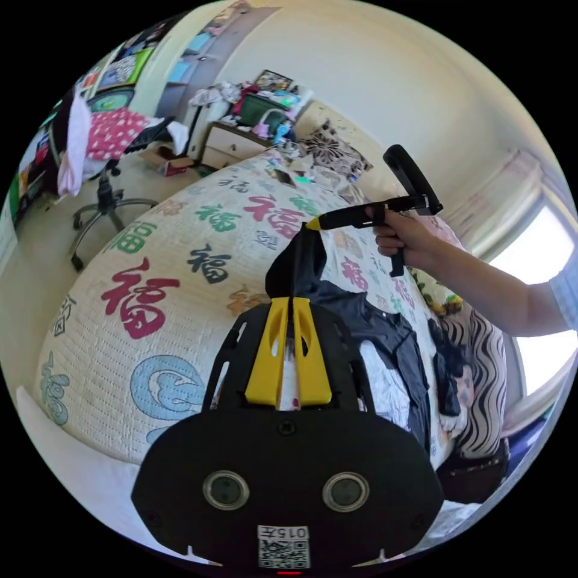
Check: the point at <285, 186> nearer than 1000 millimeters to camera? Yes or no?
yes
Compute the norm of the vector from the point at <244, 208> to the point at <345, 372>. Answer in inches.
approximately 19.9 inches
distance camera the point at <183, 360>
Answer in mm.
approximately 195 millimeters
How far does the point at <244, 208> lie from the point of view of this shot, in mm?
approximately 448 millimeters
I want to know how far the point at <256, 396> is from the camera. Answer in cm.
approximately 6.1 centimeters
